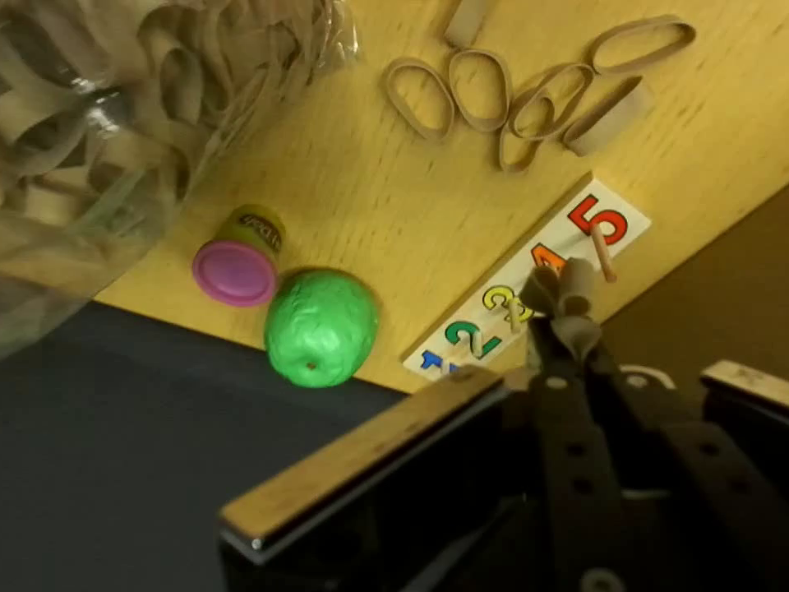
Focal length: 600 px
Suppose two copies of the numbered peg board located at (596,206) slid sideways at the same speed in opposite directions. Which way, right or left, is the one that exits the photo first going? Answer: right
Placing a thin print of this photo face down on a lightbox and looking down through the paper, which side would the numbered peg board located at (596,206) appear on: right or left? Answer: left
